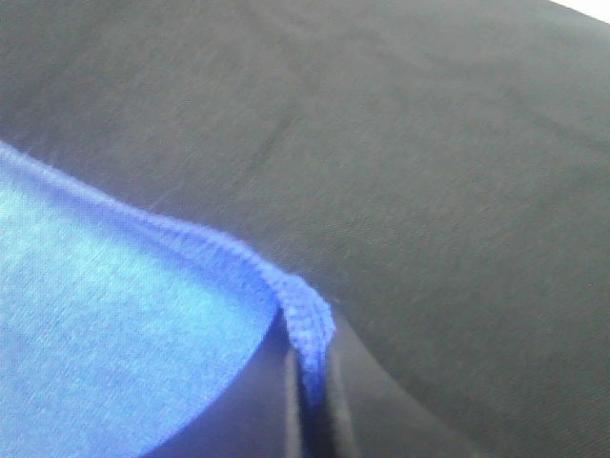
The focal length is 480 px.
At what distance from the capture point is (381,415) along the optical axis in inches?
2.79

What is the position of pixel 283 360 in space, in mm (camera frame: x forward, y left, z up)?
(88, 4, -27)

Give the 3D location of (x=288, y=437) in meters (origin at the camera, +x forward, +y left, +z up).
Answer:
(0.065, 0.002, -0.030)

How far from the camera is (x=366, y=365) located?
0.088 metres

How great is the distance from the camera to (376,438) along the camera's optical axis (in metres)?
0.064

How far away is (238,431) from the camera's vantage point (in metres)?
0.066

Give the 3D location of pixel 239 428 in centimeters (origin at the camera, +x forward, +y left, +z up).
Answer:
(6.7, 0.9, -3.0)

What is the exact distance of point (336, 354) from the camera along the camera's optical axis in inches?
3.55

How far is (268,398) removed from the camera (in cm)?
7.6

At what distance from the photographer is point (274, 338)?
0.098 metres

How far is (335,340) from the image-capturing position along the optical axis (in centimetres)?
9.6

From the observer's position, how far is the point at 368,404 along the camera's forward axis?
7.4 centimetres
